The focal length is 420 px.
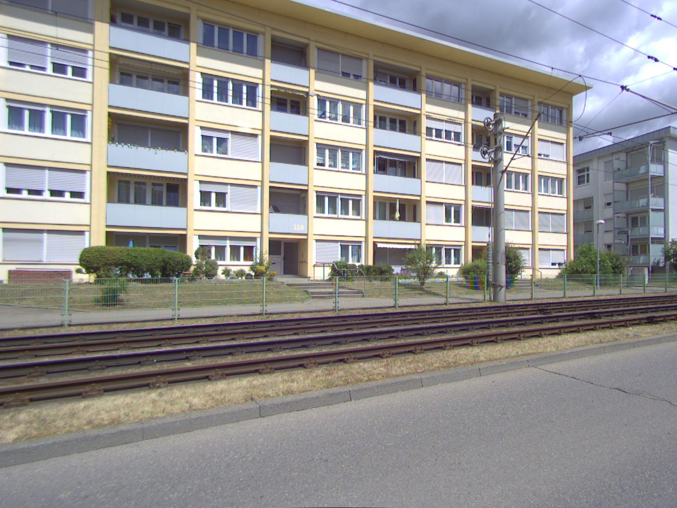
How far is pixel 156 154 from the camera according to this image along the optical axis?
19842 mm

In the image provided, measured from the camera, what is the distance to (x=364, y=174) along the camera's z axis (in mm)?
24684

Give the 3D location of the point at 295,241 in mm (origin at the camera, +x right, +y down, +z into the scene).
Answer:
(-2479, -679, 23992)

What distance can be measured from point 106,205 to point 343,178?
12.2 metres

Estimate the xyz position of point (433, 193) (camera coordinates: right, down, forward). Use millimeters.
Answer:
(6091, -3765, 26820)

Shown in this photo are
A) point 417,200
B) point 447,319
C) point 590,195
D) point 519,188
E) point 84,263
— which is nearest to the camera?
point 447,319

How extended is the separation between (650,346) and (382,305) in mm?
8535

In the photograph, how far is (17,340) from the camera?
864 centimetres

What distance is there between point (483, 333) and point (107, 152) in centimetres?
1796

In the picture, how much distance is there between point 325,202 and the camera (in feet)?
78.2

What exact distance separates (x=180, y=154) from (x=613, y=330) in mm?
18813

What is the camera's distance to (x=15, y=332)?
9.24m

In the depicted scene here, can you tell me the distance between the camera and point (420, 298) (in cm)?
1650

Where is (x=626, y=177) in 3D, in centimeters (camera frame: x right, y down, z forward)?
(2950, -750, 4240)

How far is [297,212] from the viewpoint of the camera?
74.5ft

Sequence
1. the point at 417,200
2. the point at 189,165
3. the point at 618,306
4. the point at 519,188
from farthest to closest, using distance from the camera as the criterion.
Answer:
the point at 519,188 > the point at 417,200 > the point at 189,165 > the point at 618,306

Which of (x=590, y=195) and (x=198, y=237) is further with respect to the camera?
(x=590, y=195)

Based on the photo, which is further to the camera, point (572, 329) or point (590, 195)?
point (590, 195)

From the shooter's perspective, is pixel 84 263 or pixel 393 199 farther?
pixel 393 199

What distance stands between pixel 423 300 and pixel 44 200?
16.6 metres

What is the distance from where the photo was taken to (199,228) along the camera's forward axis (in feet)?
68.3

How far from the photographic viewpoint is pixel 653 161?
130 feet

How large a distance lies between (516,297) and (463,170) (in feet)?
39.2
